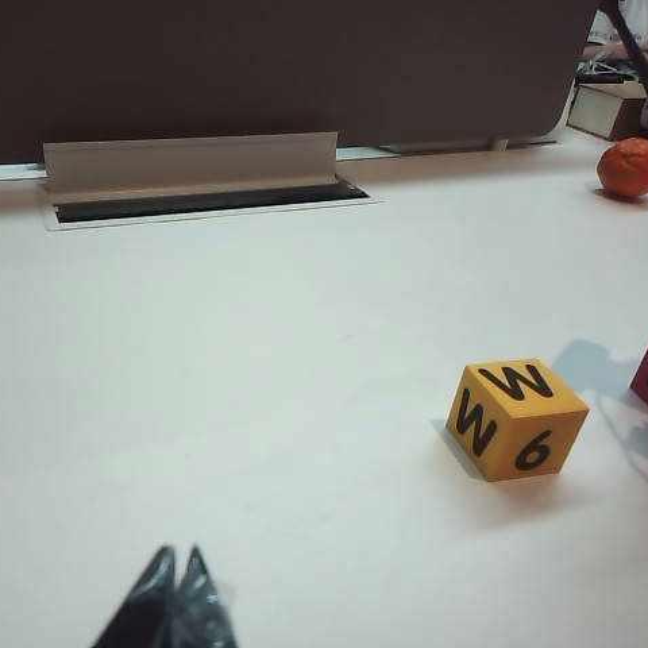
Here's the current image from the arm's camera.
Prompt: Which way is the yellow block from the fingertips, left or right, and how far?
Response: 157 millimetres to the right

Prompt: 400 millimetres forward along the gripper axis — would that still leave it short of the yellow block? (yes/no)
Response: no

